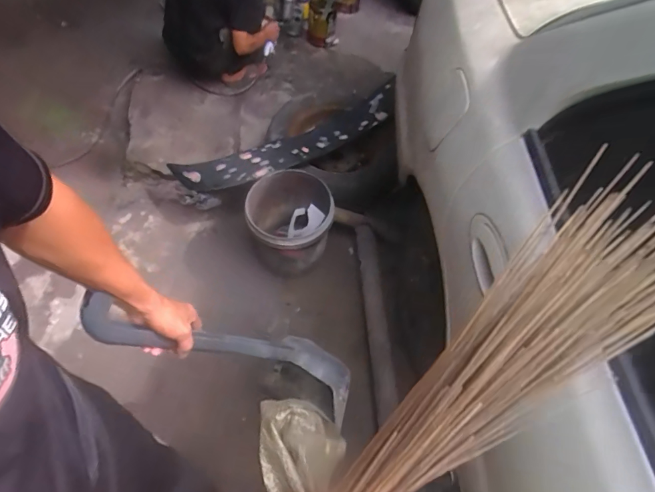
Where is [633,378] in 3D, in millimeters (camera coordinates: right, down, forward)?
(390, 168, 519)

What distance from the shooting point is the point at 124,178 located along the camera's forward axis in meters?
1.744

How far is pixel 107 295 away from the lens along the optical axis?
0.542 meters

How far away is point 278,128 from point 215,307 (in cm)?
80.1

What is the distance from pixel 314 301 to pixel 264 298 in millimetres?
181

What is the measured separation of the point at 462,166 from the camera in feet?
2.812

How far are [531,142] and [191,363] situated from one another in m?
1.043

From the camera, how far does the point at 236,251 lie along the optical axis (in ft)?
5.168

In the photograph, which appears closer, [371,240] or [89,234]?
[89,234]

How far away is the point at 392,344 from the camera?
1.332 meters

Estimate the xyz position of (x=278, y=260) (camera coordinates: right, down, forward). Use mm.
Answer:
(-188, 55, 1558)

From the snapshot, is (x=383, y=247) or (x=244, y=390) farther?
(x=383, y=247)

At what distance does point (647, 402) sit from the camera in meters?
0.516

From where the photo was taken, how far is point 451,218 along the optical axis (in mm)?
882

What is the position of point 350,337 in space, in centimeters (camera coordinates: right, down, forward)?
(7.9, 31.3, 139.0)

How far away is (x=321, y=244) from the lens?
1.364 m

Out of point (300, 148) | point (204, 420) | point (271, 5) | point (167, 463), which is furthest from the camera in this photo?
point (271, 5)

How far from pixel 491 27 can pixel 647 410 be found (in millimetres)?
869

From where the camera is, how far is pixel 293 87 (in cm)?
204.6

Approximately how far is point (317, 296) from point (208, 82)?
1.259 metres

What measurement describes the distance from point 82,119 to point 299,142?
1.072 metres

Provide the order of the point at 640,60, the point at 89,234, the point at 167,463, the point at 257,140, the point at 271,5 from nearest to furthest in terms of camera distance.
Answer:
1. the point at 89,234
2. the point at 167,463
3. the point at 640,60
4. the point at 257,140
5. the point at 271,5

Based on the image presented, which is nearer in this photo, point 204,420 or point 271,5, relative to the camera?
point 204,420
